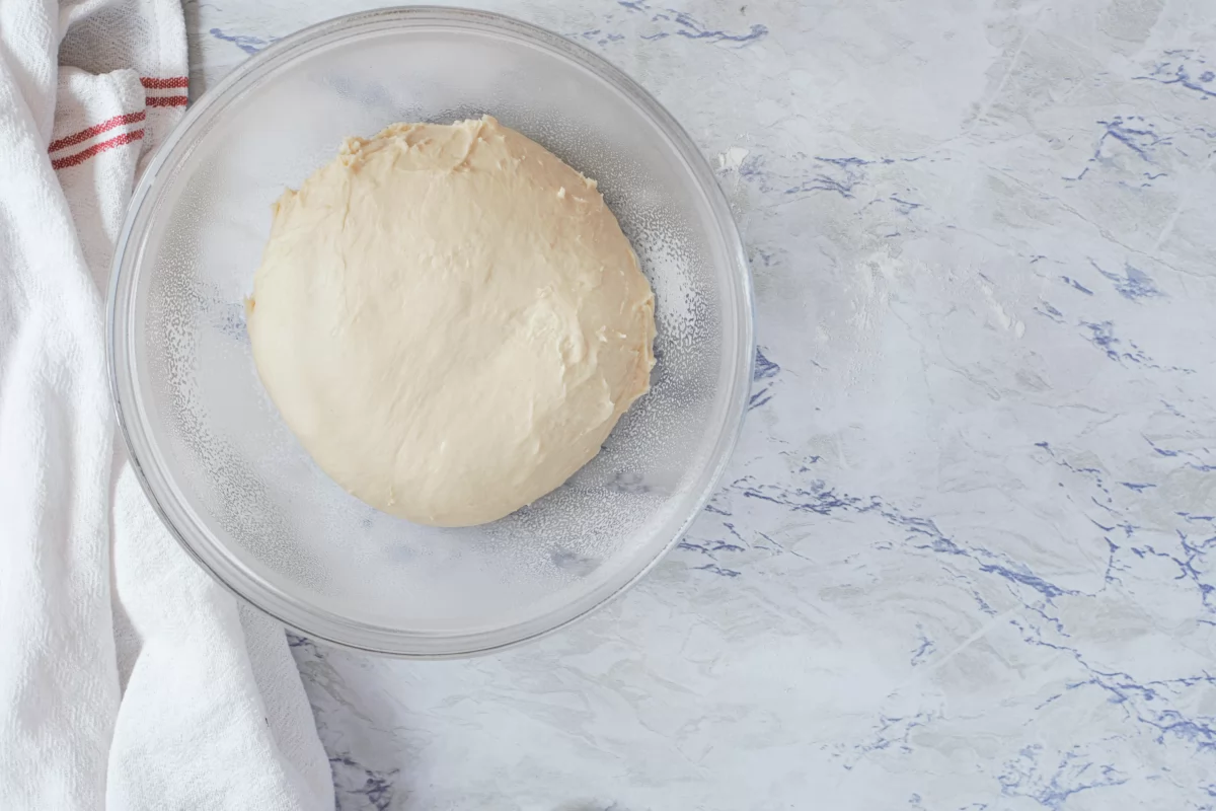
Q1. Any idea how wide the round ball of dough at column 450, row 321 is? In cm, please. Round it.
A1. Maybe 15 cm.

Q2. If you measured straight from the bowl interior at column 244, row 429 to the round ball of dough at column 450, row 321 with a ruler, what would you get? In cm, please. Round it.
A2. Best guess: 11 cm.

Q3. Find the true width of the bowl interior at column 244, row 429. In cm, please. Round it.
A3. I'd estimate 26 cm.

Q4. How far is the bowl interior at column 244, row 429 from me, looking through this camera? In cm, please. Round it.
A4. The depth is 54 cm.

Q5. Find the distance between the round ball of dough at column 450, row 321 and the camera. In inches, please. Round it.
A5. 20 in, roughly.

